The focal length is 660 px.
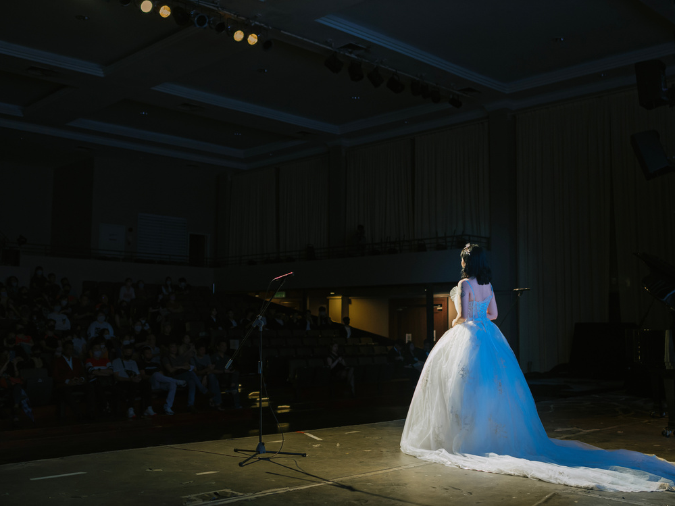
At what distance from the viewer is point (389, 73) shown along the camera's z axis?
13.4 meters

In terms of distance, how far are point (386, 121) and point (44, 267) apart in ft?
30.9

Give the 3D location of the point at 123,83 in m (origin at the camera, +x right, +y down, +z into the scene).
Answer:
(-4.44, -3.52, 13.60)

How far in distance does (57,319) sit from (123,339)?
7.50 ft

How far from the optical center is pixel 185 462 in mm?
4861

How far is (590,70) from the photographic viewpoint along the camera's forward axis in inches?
526

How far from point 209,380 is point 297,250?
1101 cm

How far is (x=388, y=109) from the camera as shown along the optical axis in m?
16.4

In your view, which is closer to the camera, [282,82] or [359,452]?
[359,452]

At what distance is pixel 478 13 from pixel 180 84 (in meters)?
6.72

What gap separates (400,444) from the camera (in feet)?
17.8

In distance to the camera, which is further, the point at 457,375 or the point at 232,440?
the point at 232,440

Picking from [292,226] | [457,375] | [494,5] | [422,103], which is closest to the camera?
[457,375]

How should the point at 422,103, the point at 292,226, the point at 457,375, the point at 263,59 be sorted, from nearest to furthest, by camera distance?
1. the point at 457,375
2. the point at 263,59
3. the point at 422,103
4. the point at 292,226

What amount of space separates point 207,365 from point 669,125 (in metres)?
9.97

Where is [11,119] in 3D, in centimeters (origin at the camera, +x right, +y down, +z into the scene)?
(-808, -331, 1621)

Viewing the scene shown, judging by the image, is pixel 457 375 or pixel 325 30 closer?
pixel 457 375

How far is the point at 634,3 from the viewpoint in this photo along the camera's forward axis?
10.9 meters

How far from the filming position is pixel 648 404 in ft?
29.9

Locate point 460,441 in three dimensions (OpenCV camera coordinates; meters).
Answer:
(0.90, 1.37, 4.81)

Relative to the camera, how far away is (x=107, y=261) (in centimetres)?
1777

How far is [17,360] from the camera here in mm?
7846

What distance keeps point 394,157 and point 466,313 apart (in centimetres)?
1311
